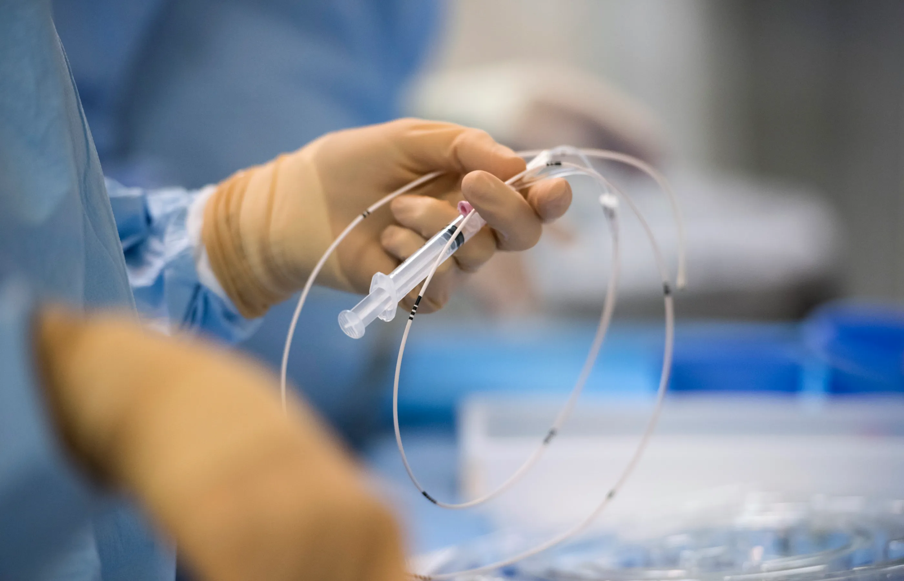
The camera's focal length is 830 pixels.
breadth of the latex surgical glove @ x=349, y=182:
0.092 m.
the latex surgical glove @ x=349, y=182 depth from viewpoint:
0.423 m.
